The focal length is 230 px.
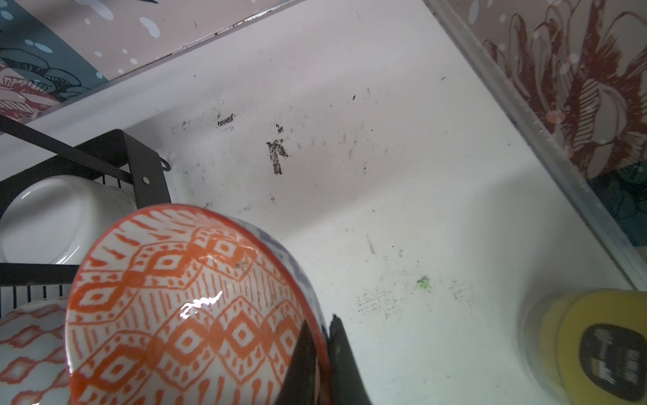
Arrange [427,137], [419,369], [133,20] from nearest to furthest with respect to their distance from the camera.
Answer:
[419,369] → [427,137] → [133,20]

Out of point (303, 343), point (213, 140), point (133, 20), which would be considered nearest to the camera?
point (303, 343)

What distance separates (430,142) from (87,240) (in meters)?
0.380

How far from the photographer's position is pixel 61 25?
0.315 m

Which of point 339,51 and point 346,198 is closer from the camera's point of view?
point 346,198

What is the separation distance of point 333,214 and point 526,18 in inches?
13.53

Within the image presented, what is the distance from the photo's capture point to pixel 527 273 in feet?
0.781

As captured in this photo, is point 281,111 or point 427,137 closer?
point 427,137

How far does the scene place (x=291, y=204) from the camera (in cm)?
28.1

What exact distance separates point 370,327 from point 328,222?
0.114 meters

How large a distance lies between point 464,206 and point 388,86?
0.175 meters

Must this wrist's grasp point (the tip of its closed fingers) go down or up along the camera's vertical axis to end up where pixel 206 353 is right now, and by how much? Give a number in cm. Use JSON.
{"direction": "down", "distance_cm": 2.9}

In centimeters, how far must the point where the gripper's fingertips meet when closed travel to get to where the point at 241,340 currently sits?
5.9

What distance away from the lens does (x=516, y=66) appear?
327 millimetres

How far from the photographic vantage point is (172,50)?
0.387 meters

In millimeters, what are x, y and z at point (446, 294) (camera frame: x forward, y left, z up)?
(240, -131, -94)

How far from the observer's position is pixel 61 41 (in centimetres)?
32.8

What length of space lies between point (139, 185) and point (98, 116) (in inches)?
8.51

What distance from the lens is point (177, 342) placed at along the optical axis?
0.123 metres

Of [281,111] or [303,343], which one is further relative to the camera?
[281,111]

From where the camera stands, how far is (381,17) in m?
0.342

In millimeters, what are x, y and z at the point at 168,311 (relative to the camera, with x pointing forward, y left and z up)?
(123, 83, -57)

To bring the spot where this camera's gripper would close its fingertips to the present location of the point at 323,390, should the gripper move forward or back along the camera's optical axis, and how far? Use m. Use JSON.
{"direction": "back", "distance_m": 0.028}

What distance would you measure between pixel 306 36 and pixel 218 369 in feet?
1.278

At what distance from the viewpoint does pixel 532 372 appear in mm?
214

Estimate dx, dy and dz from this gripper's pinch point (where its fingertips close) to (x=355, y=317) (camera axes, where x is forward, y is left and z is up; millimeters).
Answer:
(148, -36, -67)

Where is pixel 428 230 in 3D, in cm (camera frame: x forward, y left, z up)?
(25.8, -12.0, -3.2)
